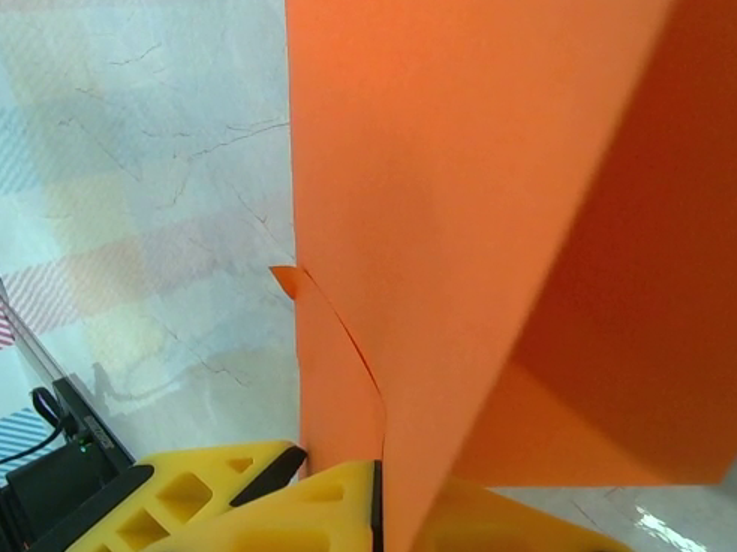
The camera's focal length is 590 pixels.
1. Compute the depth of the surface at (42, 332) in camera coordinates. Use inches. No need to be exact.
roughly 20 in
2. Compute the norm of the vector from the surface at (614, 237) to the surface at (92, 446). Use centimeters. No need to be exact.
roughly 45 cm
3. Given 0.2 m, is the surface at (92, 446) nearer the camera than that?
no
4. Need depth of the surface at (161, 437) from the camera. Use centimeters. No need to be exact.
roughly 33 cm
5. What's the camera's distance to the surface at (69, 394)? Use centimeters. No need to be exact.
roughly 49 cm
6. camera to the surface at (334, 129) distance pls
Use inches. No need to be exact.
roughly 4 in
